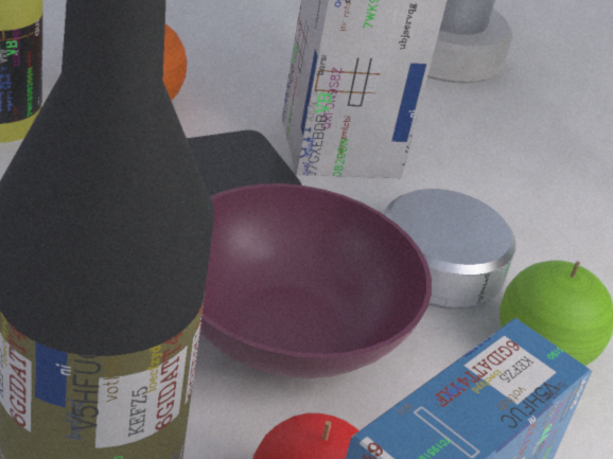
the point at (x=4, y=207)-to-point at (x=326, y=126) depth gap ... 36 cm
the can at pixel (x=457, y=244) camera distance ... 64 cm
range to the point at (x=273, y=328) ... 60 cm
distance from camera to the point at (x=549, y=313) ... 58 cm
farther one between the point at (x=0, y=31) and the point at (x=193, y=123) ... the point at (x=193, y=123)
